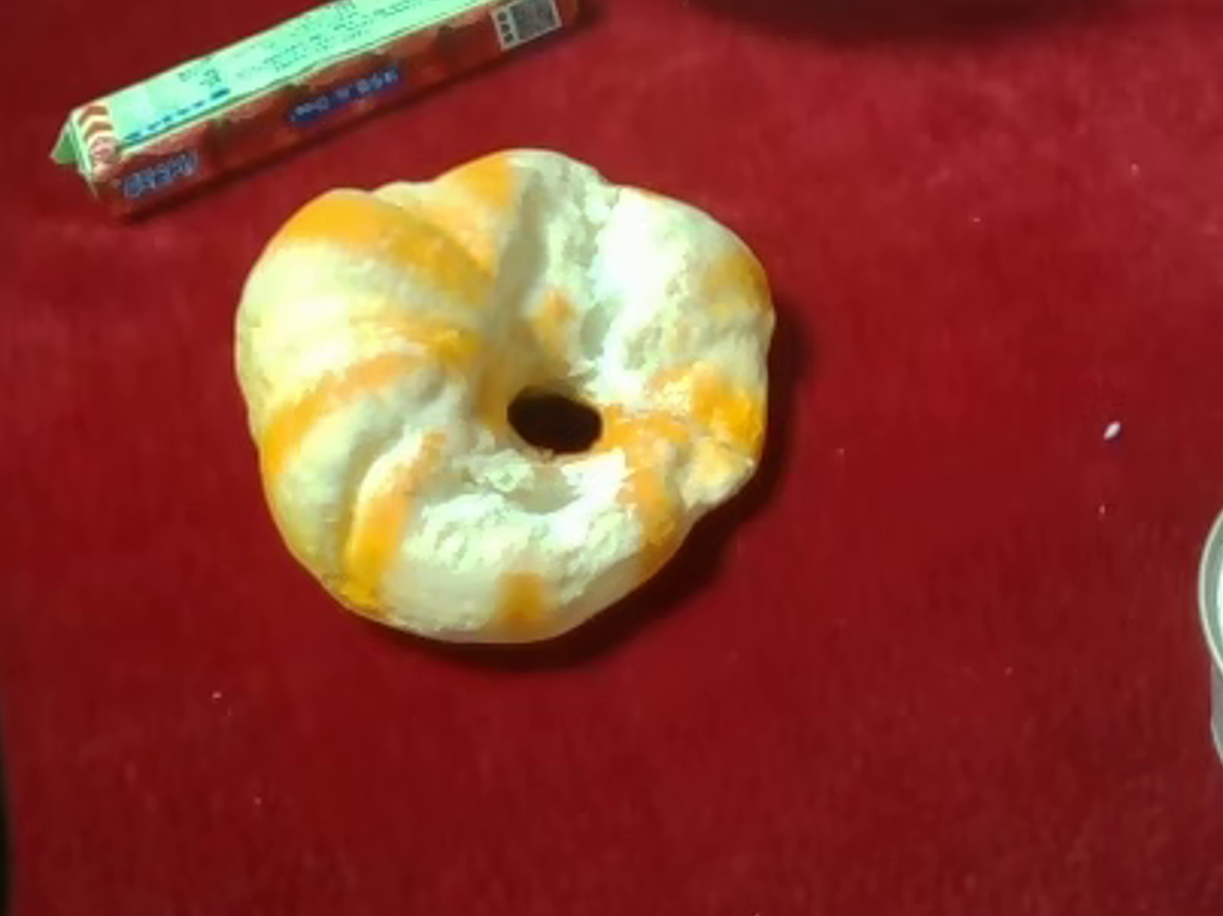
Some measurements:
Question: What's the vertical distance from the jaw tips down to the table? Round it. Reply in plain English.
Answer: The fingertips are 17 cm off the table.

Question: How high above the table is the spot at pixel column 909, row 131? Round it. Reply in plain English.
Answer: Relative to the table, the height of the spot at pixel column 909, row 131 is 0 cm.

